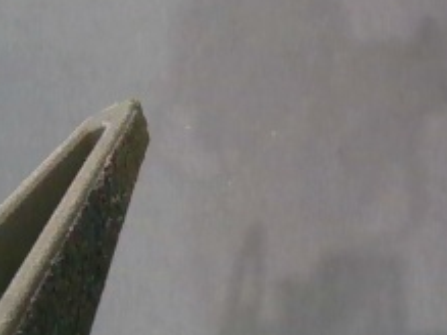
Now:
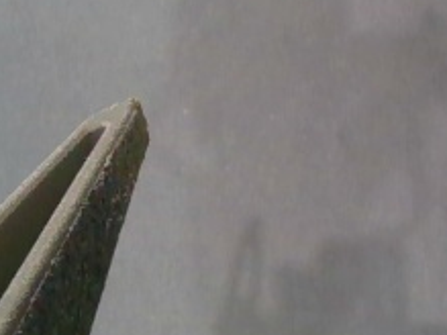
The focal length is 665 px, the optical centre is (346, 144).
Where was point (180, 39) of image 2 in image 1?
[183, 57]
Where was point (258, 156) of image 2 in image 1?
[259, 171]
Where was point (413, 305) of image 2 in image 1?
[412, 317]
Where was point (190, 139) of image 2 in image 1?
[193, 155]
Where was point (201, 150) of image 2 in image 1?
[203, 165]
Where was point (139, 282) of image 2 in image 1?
[143, 296]
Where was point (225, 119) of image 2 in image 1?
[227, 135]
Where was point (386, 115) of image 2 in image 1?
[385, 130]
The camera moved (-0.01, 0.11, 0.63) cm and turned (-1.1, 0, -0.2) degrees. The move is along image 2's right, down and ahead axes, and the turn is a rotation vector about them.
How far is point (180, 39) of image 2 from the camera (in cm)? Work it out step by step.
In image 1: (183, 57)
Lens distortion: small
Corrected for the turn = (183, 57) rotated by (1.1, 0, 0.2) degrees = (183, 43)
Disparity in y = 43 - 39 = 4 px, too small to triangulate
Depth ~ 32.7 cm
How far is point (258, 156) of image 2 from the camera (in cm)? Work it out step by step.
In image 1: (259, 171)
Lens distortion: small
Corrected for the turn = (259, 171) rotated by (1.1, 0, 0.2) degrees = (259, 158)
Disparity in y = 158 - 156 = 2 px, too small to triangulate
Depth ~ 32.1 cm
